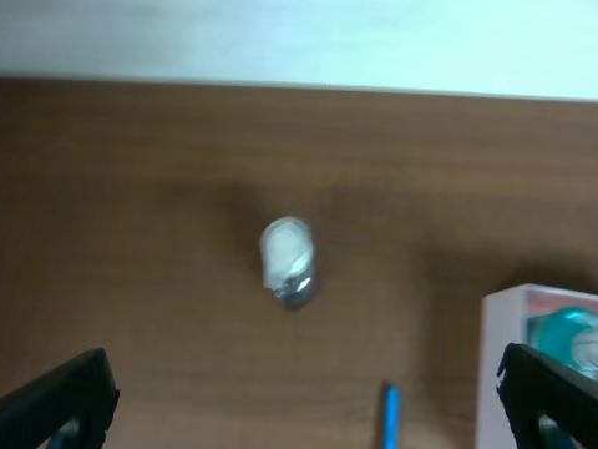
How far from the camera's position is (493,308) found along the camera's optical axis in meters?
0.435

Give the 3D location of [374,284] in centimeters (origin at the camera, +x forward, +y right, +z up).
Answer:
(48.0, 9.0, -7.2)

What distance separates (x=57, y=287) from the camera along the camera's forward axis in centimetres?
49.3

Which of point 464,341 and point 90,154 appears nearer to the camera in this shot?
point 464,341

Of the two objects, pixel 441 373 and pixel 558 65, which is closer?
pixel 441 373

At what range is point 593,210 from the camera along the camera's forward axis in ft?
1.634

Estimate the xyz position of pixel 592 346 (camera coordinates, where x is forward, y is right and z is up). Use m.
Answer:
(0.293, 0.221, -0.091)

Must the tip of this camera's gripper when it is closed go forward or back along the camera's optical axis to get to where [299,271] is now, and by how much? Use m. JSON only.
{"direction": "forward", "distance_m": 0.273}

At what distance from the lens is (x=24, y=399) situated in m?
0.070

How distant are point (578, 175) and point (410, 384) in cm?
35.0

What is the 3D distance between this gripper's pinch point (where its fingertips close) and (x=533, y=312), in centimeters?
39.0

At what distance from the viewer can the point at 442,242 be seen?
0.492 m

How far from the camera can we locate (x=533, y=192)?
50.8cm

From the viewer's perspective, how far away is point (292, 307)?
47.7cm

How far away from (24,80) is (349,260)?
531 mm

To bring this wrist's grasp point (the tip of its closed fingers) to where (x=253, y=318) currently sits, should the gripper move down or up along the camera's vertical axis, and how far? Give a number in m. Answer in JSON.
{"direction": "down", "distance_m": 0.076}

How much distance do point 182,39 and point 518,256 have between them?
49.2 centimetres

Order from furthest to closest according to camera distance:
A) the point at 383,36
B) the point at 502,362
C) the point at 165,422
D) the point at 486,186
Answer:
the point at 486,186
the point at 383,36
the point at 165,422
the point at 502,362

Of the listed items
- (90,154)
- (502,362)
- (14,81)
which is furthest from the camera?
(14,81)

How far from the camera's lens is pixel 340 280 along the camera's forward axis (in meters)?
0.484

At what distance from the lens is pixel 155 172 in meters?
0.537

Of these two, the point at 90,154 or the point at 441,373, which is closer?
the point at 441,373

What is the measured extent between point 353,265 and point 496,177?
0.222 metres

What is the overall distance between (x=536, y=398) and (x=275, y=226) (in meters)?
0.269

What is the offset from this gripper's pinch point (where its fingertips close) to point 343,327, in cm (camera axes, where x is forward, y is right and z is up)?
(37.2, 4.9, -8.5)

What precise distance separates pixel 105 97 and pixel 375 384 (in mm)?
522

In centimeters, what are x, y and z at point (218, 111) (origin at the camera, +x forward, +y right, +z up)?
(56.3, -11.0, 15.6)
